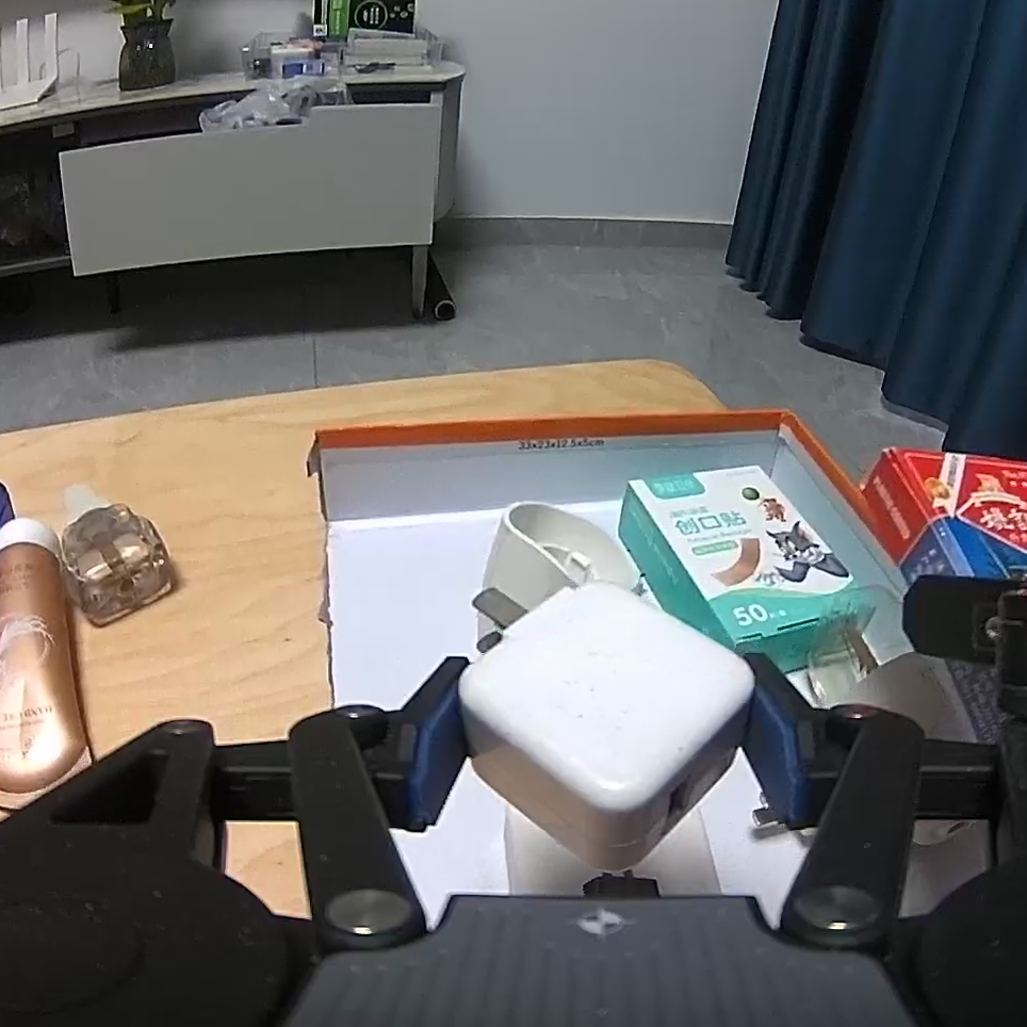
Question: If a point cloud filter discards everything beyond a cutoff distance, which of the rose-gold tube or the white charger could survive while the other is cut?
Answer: the white charger

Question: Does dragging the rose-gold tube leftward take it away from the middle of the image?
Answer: yes

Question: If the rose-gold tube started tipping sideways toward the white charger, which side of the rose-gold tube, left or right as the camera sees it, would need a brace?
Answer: right

